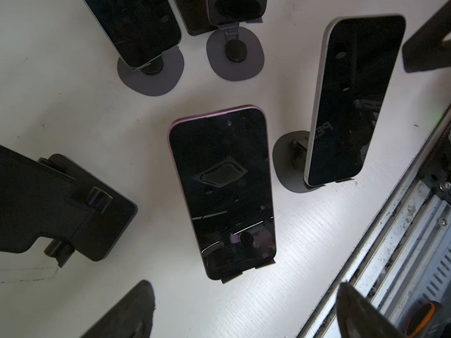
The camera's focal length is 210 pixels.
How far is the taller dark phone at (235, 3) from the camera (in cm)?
24.5
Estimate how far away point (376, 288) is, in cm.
28.8
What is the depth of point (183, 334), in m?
0.244
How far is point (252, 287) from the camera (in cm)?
26.3
